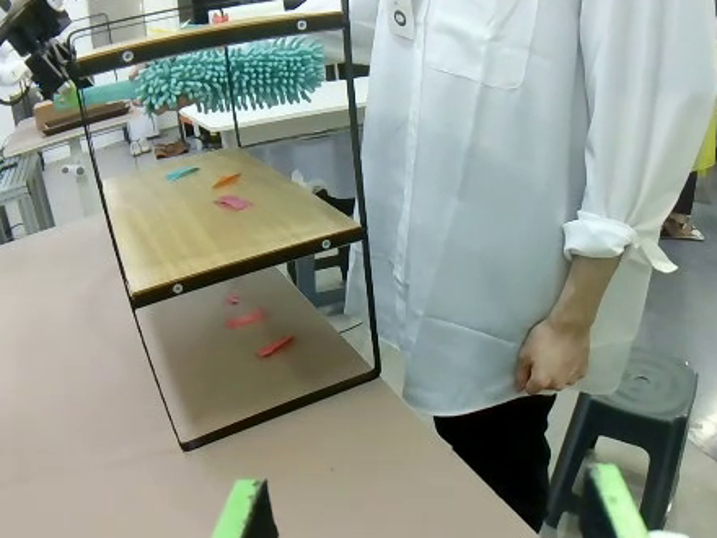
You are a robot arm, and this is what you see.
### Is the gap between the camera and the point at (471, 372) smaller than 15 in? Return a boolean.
false

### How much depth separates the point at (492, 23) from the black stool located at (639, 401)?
around 21.6 in

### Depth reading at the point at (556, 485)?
around 48.5 in

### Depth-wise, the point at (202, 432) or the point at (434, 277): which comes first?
the point at (202, 432)

